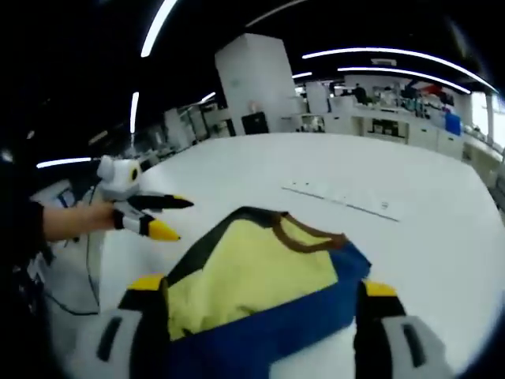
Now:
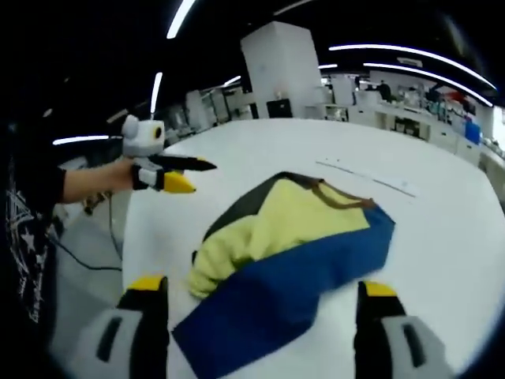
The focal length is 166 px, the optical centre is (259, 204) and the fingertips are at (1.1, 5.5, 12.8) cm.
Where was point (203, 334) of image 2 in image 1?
out of view
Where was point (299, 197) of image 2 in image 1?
[257, 240]
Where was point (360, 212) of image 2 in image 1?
[328, 256]
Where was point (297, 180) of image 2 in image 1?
[257, 216]
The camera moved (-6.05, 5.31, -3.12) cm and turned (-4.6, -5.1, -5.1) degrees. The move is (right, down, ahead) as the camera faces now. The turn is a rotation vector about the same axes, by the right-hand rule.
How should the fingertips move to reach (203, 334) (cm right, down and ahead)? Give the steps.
In image 1: out of view, so can't triangulate
Depth ≈ 12.3 cm
Right of the camera ≈ -5.8 cm
Down from the camera ≈ 13.4 cm
Offset = (right, down, depth) - fingertips = (-5.8, 13.4, 12.3) - (1.1, 5.5, 12.8) = (-6.9, 7.9, -0.5) cm
Between the fingers? no
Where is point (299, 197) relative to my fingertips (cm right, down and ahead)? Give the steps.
In image 1: (257, 240)
Lens distortion: small
With the camera's turn undone = (257, 240) rotated by (4.6, 5.1, 5.1) degrees = (269, 227)
Disparity in x = 269 - 299 = -30 px
Pixels from centre = 269 - 259 = 10 px
Depth = (focal length · move right - pixels from centre · move ahead) / disparity = (166 · (-6.05) - 10 · (-3.12)) / (-30) = (-1004.3 - (-31.2)) / (-30) = -973.1 / (-30) = 32.4 cm
Right of the camera ≈ 7.8 cm
Down from the camera ≈ -1.2 cm
Offset = (right, down, depth) - fingertips = (7.8, -1.2, 32.4) - (1.1, 5.5, 12.8) = (6.7, -6.7, 19.6) cm
Between the fingers? no
